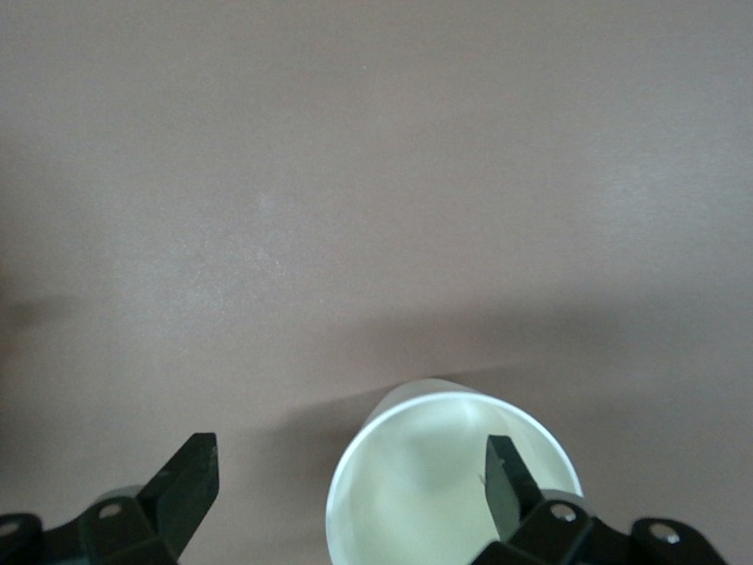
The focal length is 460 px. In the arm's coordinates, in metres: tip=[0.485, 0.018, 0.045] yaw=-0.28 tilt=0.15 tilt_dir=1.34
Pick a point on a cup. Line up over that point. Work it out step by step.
Cup: at (406, 500)
Where the gripper would land: (351, 460)
Offset right in the picture ≈ 0.021 m
Offset up in the picture ≈ -0.033 m
Picture right, in the arm's axes = (cos(yaw), sin(yaw)) = (cos(-0.28), sin(-0.28)) = (0.961, -0.276)
Picture up, in the arm's axes = (-sin(yaw), cos(yaw)) = (0.276, 0.961)
Move = offset right * picture right + offset up * picture up = 0.021 * (0.961, -0.276) + (-0.033) * (0.276, 0.961) = (0.011, -0.038) m
Target = tip + move = (0.485, 0.018) + (0.011, -0.038) = (0.496, -0.020) m
Length of the move = sqrt(0.011^2 + (-0.038)^2) = 0.040 m
Lined up before moving (within 0.02 m)? 0.040 >= 0.02, so no
